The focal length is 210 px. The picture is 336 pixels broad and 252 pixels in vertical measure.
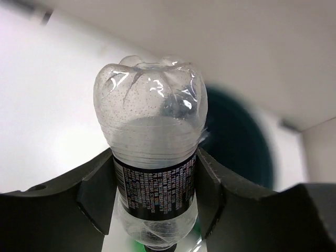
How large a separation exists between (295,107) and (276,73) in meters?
0.195

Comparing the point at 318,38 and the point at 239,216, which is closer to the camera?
the point at 239,216

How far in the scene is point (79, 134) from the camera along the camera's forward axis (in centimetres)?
48.0

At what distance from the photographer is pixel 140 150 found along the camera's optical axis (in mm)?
110

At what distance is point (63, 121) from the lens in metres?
0.475

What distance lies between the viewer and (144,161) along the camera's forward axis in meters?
0.111

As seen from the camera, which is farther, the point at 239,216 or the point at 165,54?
the point at 165,54

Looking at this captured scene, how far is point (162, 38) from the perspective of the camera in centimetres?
57.7

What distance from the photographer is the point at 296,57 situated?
0.549m

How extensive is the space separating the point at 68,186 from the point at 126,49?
0.609m

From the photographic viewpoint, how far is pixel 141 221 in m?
0.130

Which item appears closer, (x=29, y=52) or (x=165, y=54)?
(x=29, y=52)

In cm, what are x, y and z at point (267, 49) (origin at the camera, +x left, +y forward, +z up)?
(-27.5, 54.2, 21.0)

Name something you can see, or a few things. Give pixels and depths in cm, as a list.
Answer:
- dark label [156, 190]: 11.7 cm

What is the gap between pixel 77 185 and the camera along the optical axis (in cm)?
7.8

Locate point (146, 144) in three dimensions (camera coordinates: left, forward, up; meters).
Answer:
(0.009, 0.109, -0.008)

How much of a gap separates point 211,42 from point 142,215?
21.18 inches

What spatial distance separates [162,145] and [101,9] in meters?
0.554
